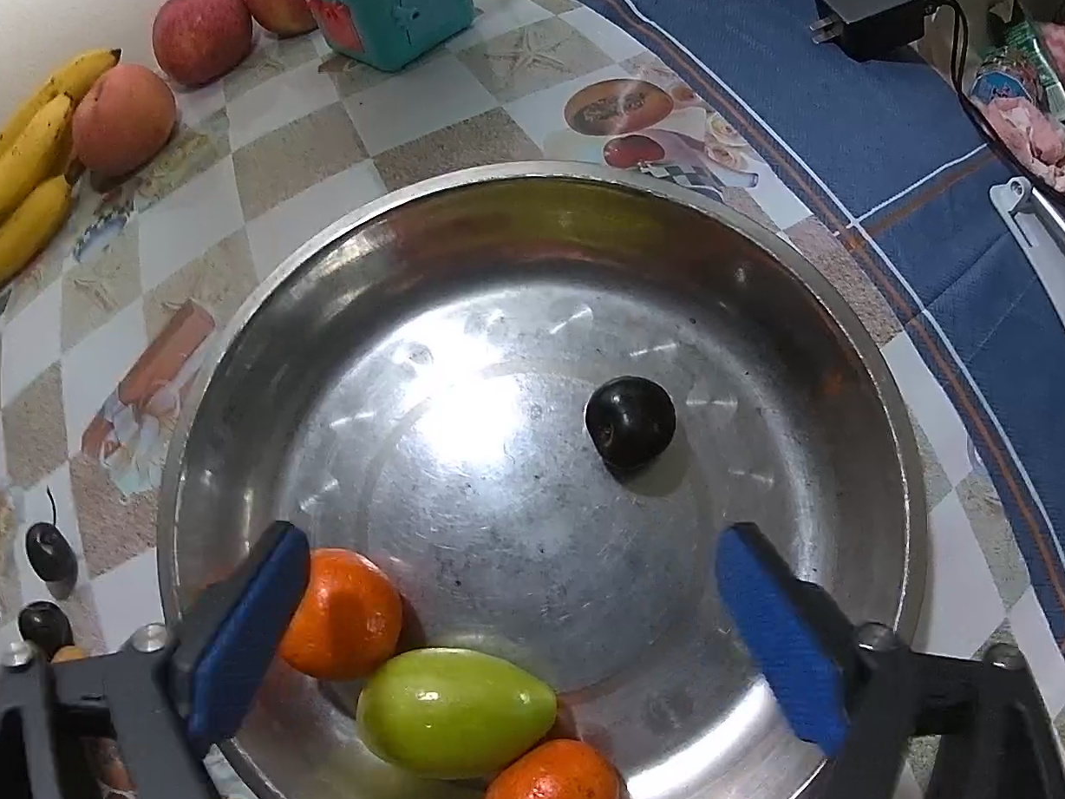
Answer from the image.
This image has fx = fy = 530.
<question>Taking the dark plum as reference, does the big metal bowl @ (x=835, y=309) lie to the right or left of it in the picture?
A) left
B) right</question>
<answer>B)</answer>
<question>Pretend the robot grabs the big metal bowl @ (x=835, y=309) and brings it to the orange @ (x=339, y=613). Does the gripper carry it left or right in the frame?
A) right
B) left</question>
<answer>B)</answer>
<question>To get to the dark plum in this view, which way must the green fruit @ (x=456, y=713) slide, left or right?
A) right
B) left</question>
<answer>A)</answer>
<question>Is the big metal bowl @ (x=835, y=309) down or up from the orange @ (x=339, y=613) as it appears in the image?
A) down
B) up</question>
<answer>B)</answer>
<question>Is the dark plum narrow enough to go between the gripper's fingers at their full opening of 70 millimeters?
A) Yes
B) No</question>
<answer>A)</answer>
<question>Where is the orange @ (x=339, y=613) vertically in the frame compared to the dark plum, up or down?
A) down
B) up</question>
<answer>A)</answer>
<question>Toward the big metal bowl @ (x=835, y=309) in the image: is the green fruit @ (x=456, y=713) moved up or down?
A) up
B) down</question>
<answer>A)</answer>
